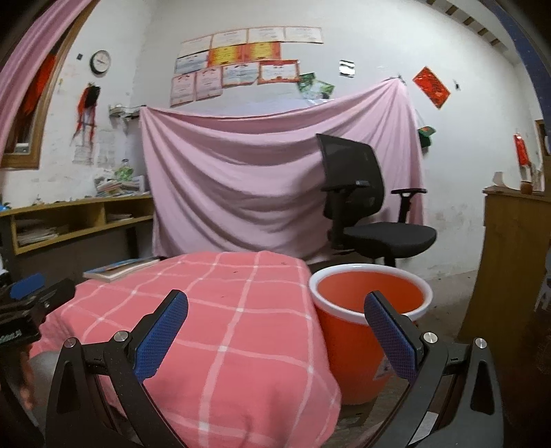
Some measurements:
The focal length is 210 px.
Is the orange bin at x=347, y=345 less than 500 mm from the camera? Return JSON. Answer: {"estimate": true}
Depth-wise, the spot at pixel x=212, y=186 or the spot at pixel x=392, y=240: which comes first? Return JSON. Answer: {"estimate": "spot at pixel x=392, y=240"}
Which is further off, the spot at pixel x=332, y=305 or the spot at pixel x=187, y=111? Return JSON. Answer: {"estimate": "spot at pixel x=187, y=111"}
